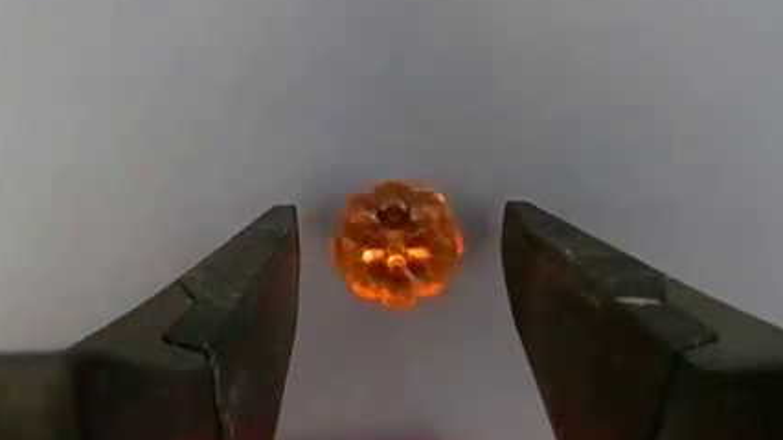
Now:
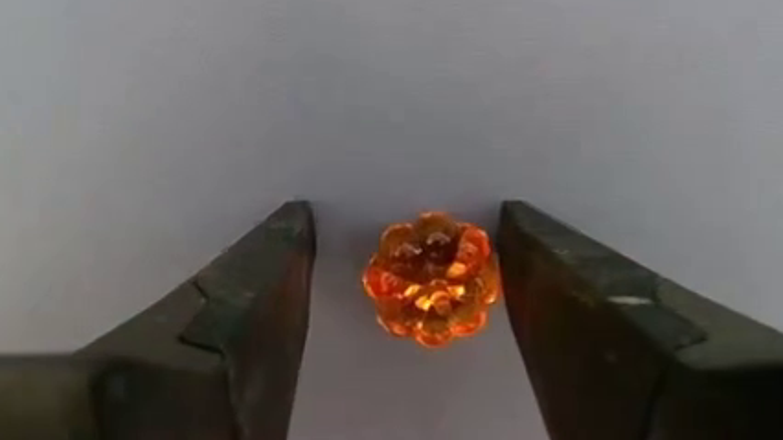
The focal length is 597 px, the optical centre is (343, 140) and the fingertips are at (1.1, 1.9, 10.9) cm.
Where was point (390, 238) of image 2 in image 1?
[349, 207]
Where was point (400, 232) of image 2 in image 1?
[357, 199]
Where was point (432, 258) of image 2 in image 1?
[391, 223]
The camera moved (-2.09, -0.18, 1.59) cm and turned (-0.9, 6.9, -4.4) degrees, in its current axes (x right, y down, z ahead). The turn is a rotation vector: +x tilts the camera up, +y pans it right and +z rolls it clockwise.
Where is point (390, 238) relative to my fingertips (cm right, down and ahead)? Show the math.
Same point in image 1: (349, 207)
Lens distortion: small
With the camera's turn undone = (349, 207) rotated by (0.9, -6.9, 4.4) degrees = (272, 195)
Shift in x = 272 - 390 = -118 px
Pixels from centre = 272 - 343 = -71 px
Depth = (focal length × move right - pixels from centre × move ahead) / shift = (597 × (-2.09) - (-71) × 1.59) / (-118) = (-1247.73 - (-112.89)) / (-118) = -1134.84 / (-118) = 9.6 cm
Right of the camera = (x - centre x) × depth / focal length = (390 - 343) × 9.6 / 597 = 0.8 cm
Down from the camera = (y - centre y) × depth / focal length = (238 - 140) × 9.6 / 597 = 1.6 cm
Offset = (right, down, depth) - fingertips = (0.8, 1.6, 9.6) - (1.1, 1.9, 10.9) = (-0.3, -0.3, -1.3) cm
Would the fingertips close on that exact spot? yes
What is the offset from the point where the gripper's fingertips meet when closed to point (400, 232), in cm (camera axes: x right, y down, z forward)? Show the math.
Same point in image 1: (357, 199)
Lens distortion: small
With the camera's turn undone = (357, 199) rotated by (0.9, -6.9, 4.4) degrees = (281, 188)
Shift in x = 281 - 400 = -119 px
Pixels from centre = 281 - 343 = -62 px
Depth = (focal length × move right - pixels from centre × move ahead) / shift = (597 × (-2.09) - (-62) × 1.59) / (-119) = (-1247.73 - (-98.58)) / (-119) = -1149.15 / (-119) = 9.7 cm
Right of the camera = (x - centre x) × depth / focal length = (400 - 343) × 9.7 / 597 = 0.9 cm
Down from the camera = (y - centre y) × depth / focal length = (232 - 140) × 9.7 / 597 = 1.5 cm
Offset = (right, down, depth) - fingertips = (0.9, 1.5, 9.7) - (1.1, 1.9, 10.9) = (-0.2, -0.4, -1.2) cm
Would the fingertips close on that exact spot? yes
